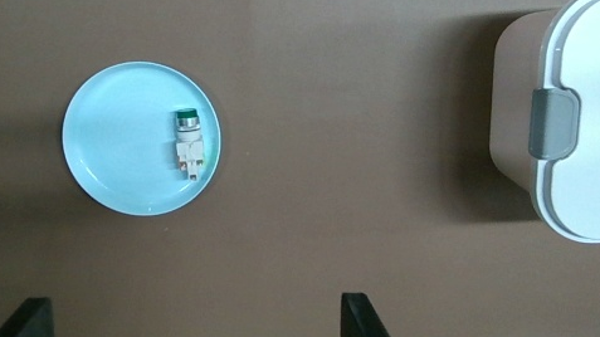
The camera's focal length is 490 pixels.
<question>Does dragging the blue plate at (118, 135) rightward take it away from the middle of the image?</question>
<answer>no</answer>
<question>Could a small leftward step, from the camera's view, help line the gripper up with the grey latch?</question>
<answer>no</answer>
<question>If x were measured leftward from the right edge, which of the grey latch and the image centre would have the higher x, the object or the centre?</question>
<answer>the centre</answer>
